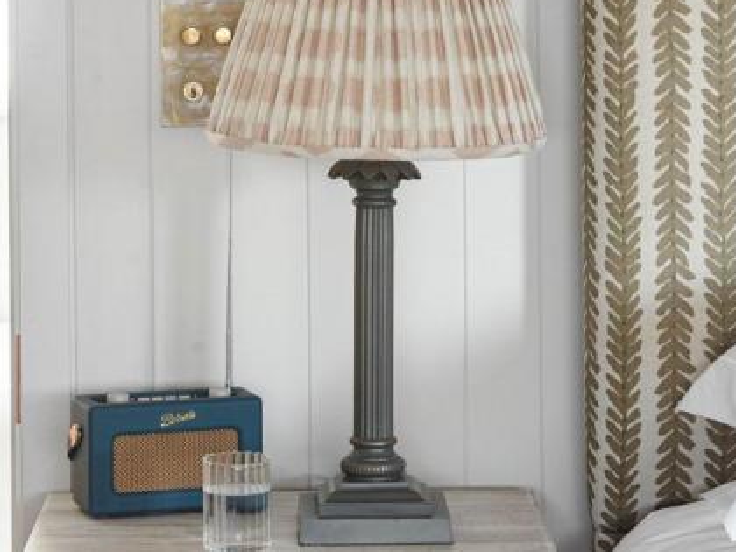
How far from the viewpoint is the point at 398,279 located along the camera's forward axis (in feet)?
8.42

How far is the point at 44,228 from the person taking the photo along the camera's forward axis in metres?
2.53

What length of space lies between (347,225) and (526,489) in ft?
1.24

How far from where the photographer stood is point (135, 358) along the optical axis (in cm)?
256

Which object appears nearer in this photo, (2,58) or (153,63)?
(153,63)

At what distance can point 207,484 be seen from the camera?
223cm

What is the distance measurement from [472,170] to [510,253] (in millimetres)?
108

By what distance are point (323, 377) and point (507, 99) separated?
53 centimetres

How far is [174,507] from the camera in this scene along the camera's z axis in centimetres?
237

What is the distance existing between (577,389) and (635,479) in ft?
0.44

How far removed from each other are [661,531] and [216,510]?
510mm

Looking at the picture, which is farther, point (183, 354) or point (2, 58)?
point (2, 58)

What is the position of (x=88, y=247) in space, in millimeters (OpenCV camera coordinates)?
(-330, -33, 2535)

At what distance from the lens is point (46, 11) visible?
8.21 ft

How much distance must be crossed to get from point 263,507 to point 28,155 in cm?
55

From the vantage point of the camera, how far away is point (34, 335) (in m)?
2.54

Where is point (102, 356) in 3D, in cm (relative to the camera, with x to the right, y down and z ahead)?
(-32, 10, 255)

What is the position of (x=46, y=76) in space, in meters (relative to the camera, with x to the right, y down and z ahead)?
(-0.38, -0.23, 2.51)

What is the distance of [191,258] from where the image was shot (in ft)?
8.36

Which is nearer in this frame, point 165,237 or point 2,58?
point 165,237

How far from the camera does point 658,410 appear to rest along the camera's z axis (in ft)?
8.15
